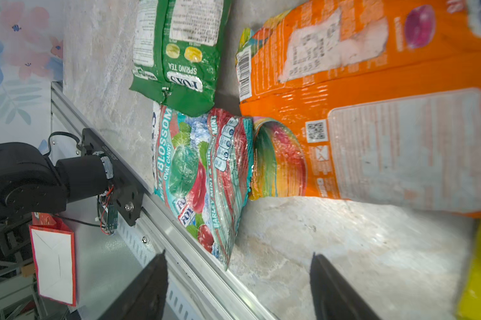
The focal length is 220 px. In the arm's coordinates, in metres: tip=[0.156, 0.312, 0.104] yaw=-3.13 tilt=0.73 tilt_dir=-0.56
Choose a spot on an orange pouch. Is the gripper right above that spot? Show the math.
Orange pouch: pixel (375, 71)
Where the gripper would land: (308, 202)
Error right in the picture: about 0.042 m
Error up in the picture: about 0.083 m
Picture right, in the arm's axes = (cos(yaw), sin(yaw)) = (cos(-3.13), sin(-3.13)) = (-1.000, -0.012)
Picture up, in the arm's axes = (-sin(yaw), cos(yaw)) = (0.012, -1.000)
Move = error right * picture right + error up * picture up = 0.042 * (-1.000, -0.012) + 0.083 * (0.012, -1.000) = (-0.041, -0.084) m
Target = tip + move = (0.156, 0.312) + (-0.041, -0.084) = (0.115, 0.228) m
Length of the move = sqrt((-0.041)^2 + (-0.084)^2) = 0.093 m
Lined up (within 0.02 m)? 0.093 >= 0.02, so no
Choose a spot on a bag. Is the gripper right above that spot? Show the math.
Bag: pixel (203, 149)
Where the gripper would land: (308, 202)
Error right in the picture: about -0.085 m
Error up in the picture: about 0.037 m
Picture right, in the arm's axes = (cos(yaw), sin(yaw)) = (cos(-3.13), sin(-3.13)) = (-1.000, -0.012)
Picture up, in the arm's axes = (-sin(yaw), cos(yaw)) = (0.012, -1.000)
Move = error right * picture right + error up * picture up = -0.085 * (-1.000, -0.012) + 0.037 * (0.012, -1.000) = (0.085, -0.036) m
Target = tip + move = (0.156, 0.312) + (0.085, -0.036) = (0.241, 0.276) m
Length of the move = sqrt(0.085^2 + (-0.036)^2) = 0.092 m
Lined up (within 0.02 m)? 0.092 >= 0.02, so no
